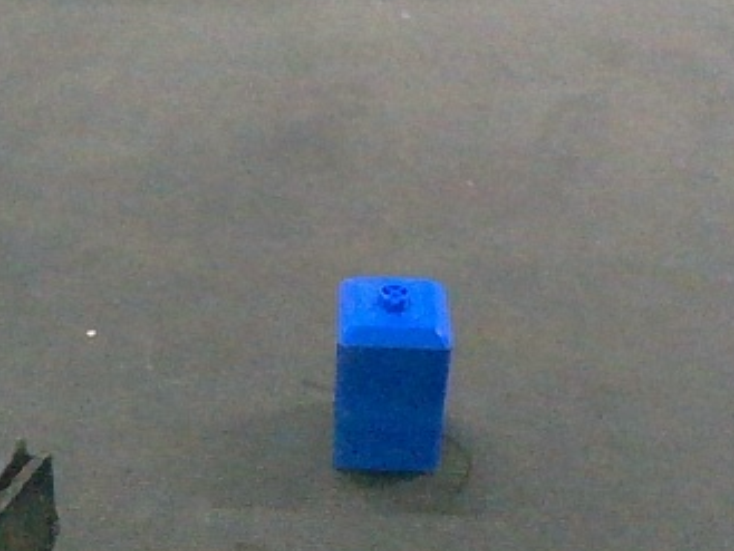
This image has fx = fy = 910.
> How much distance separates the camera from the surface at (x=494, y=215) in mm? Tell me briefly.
Somewhere near 594 mm.
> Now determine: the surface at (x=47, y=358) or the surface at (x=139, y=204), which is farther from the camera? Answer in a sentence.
The surface at (x=139, y=204) is further away.
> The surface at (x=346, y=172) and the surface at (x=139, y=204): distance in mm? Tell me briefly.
Approximately 147 mm.
